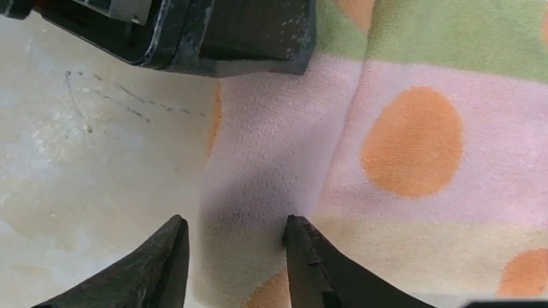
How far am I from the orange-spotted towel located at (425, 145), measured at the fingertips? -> 3.3in
